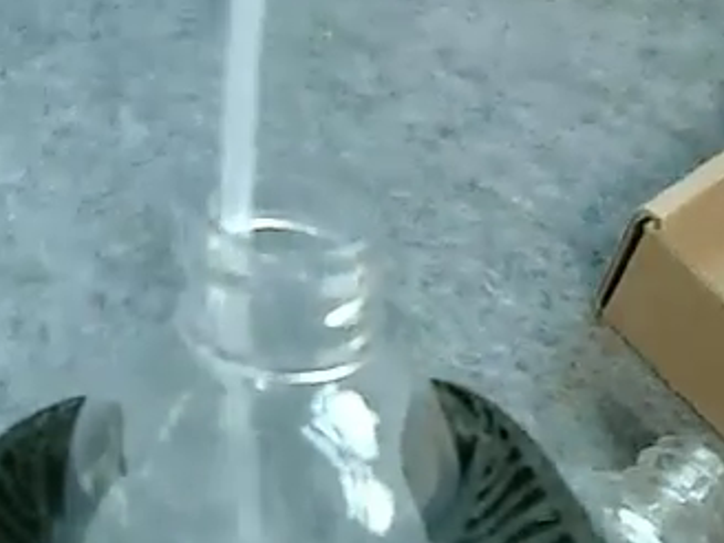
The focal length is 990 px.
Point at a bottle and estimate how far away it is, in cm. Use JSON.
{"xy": [261, 466], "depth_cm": 11.7}
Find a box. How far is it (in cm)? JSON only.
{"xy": [711, 290], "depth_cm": 21.3}
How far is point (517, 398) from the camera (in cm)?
24.0
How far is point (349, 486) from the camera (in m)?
0.117
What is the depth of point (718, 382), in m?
0.225
